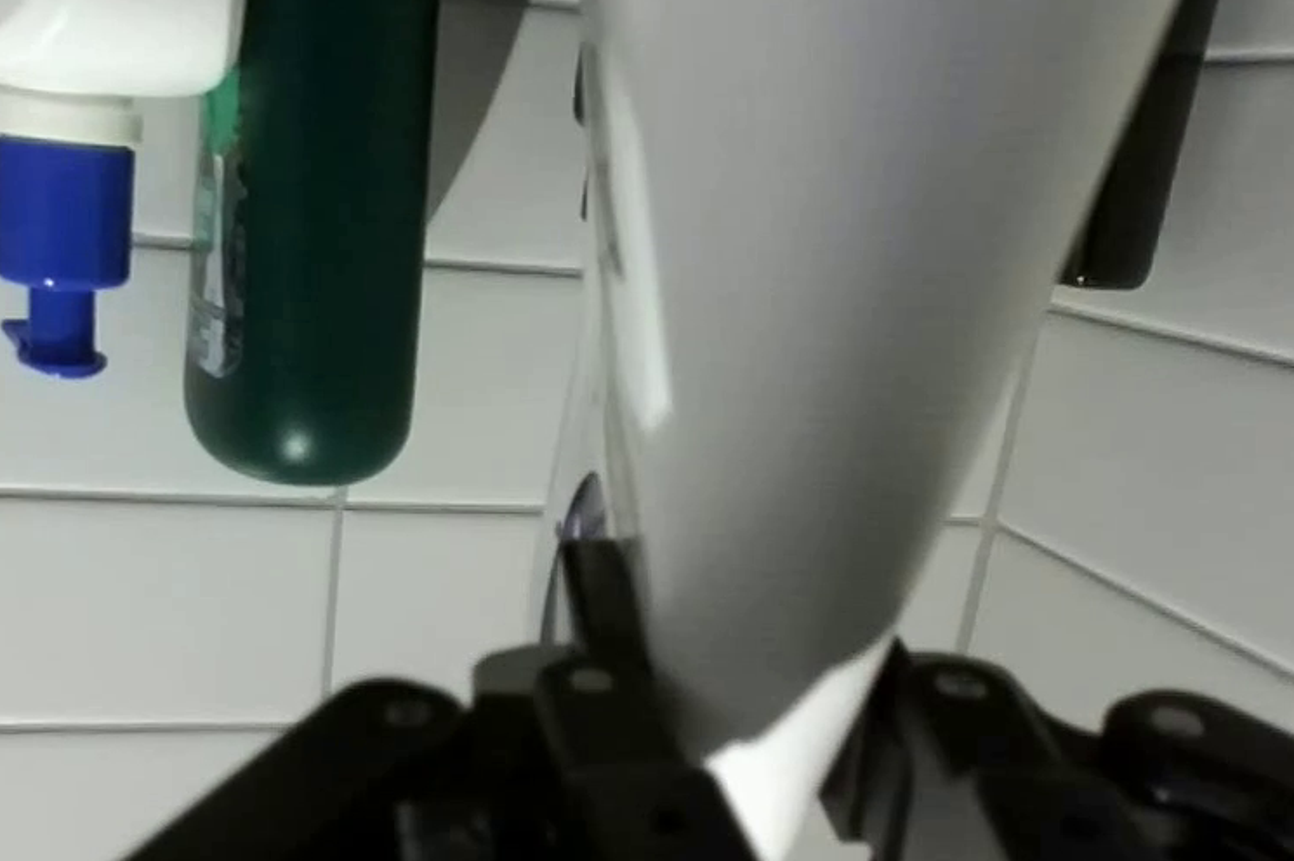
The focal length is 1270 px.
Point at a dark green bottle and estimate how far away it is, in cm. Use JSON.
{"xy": [318, 111], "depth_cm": 26.5}
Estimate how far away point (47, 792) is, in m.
0.38
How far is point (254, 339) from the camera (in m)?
0.28
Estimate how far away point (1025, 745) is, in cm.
11.8
